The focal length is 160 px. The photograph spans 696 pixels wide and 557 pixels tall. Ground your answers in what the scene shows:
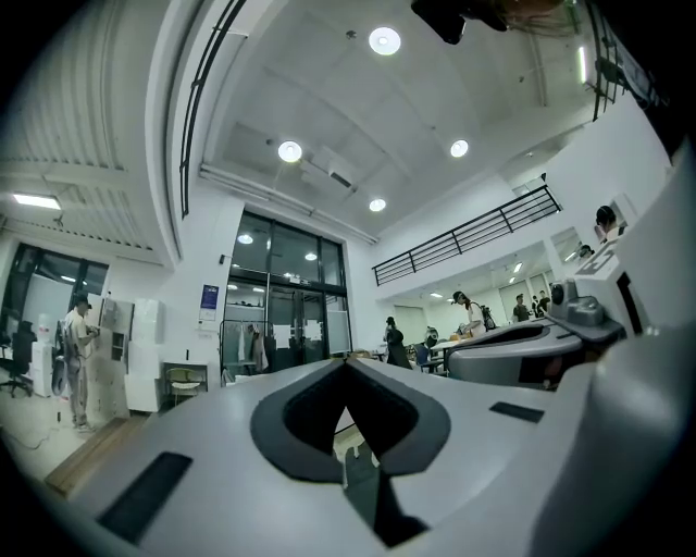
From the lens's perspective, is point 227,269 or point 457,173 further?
point 457,173

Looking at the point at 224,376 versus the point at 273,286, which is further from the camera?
the point at 273,286

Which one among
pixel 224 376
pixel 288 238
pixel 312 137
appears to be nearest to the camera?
pixel 224 376

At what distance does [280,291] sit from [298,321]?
2.785 ft

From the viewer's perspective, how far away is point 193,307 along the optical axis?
7.167ft

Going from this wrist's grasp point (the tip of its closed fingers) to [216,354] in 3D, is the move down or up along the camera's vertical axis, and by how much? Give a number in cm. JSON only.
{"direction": "down", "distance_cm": 123.4}

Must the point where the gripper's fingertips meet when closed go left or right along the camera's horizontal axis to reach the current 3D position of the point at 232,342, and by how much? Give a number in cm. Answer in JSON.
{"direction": "left", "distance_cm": 210.2}

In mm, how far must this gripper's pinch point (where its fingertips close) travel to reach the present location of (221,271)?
3541

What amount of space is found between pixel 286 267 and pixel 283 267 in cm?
8.8

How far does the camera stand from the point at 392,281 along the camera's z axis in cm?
518.8

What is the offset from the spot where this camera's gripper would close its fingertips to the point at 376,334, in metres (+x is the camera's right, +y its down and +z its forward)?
(0.962, 1.689, 4.778)

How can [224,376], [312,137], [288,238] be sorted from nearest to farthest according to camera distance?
[224,376]
[312,137]
[288,238]

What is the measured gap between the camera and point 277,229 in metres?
4.28

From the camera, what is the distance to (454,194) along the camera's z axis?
4.19 meters

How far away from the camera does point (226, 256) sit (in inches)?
112.86

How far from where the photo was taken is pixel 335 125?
298.6cm

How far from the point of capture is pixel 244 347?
2.65 meters

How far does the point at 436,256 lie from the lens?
4225 mm

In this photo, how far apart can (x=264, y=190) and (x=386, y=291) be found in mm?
4540

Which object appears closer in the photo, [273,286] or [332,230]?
[273,286]

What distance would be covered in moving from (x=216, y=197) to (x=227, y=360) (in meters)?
3.52

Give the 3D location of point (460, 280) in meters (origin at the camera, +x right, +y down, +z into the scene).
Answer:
(3.291, 0.047, 4.137)

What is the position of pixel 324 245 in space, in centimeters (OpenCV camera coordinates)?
(-68.7, -109.2, 529.7)

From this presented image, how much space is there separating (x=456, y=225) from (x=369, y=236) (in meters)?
2.87

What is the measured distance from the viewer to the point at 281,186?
4105 mm

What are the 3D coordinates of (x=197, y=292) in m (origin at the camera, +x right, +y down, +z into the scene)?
(-2.606, 0.240, 2.306)

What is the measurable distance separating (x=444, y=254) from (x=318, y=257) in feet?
11.95
